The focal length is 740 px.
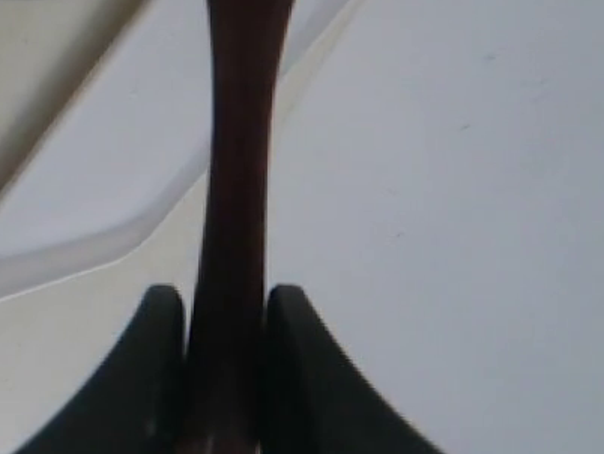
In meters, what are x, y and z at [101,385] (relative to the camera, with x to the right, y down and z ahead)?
(-0.023, 0.018, 0.086)

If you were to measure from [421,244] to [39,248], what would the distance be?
0.28 metres

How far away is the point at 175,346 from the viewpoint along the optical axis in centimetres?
9.7

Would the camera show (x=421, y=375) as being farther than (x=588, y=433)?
Yes

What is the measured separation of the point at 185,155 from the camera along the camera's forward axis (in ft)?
1.47

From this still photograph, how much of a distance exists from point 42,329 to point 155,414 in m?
0.45

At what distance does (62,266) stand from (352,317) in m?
0.27

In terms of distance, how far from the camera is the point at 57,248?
0.40 m

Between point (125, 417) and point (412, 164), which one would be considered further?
point (412, 164)

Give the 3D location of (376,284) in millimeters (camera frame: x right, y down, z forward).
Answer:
(56, 44, 587)

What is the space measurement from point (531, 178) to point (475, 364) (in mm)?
153

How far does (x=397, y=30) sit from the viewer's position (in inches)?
19.11

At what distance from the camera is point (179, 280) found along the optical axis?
0.72 metres

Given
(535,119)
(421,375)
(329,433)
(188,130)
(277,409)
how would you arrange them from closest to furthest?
(329,433) < (277,409) < (188,130) < (535,119) < (421,375)

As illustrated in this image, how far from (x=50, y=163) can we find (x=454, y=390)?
37.7 cm

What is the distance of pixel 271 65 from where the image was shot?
0.347ft

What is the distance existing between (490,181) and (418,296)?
0.11 meters

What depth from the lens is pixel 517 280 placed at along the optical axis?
1.687 ft

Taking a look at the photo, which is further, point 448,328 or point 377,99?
point 448,328

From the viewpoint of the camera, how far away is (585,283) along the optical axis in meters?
0.49

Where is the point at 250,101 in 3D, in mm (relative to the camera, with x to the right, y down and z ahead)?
(-7, -18, 105)

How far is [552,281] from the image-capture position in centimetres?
50.0

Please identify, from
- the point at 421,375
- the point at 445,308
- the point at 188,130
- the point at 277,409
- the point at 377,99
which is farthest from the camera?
the point at 421,375
